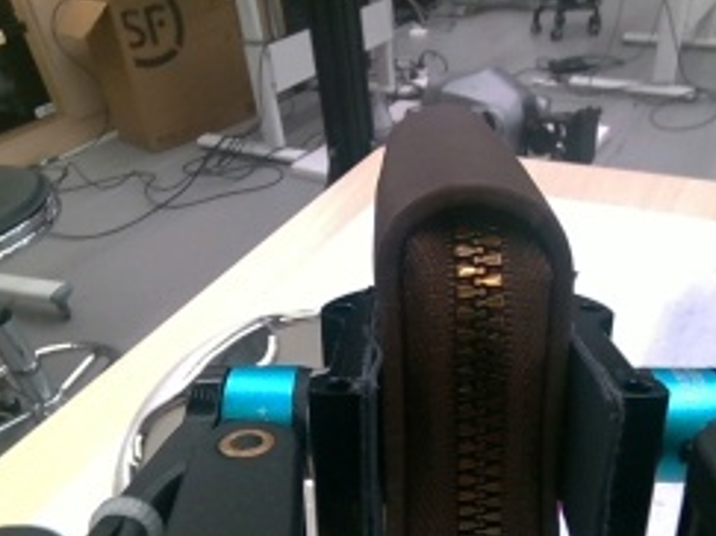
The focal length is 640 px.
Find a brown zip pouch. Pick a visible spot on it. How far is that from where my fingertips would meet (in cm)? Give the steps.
Where the fingertips would meet: pixel (458, 381), depth ≈ 11.4 cm
Brown zip pouch: pixel (469, 245), depth ≈ 8.5 cm
Forward = object depth - fingertip depth = 8.5 - 11.4 = -2.9 cm
Right of the fingertips ≈ -0.1 cm
Down from the fingertips ≈ -2.0 cm
Total distance = √(forward² + right² + down²) = √((-2.9)² + (-0.1)² + (-2.0)²) = 3.5 cm
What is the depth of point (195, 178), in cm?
214.6
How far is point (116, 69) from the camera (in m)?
2.19
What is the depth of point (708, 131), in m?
2.44
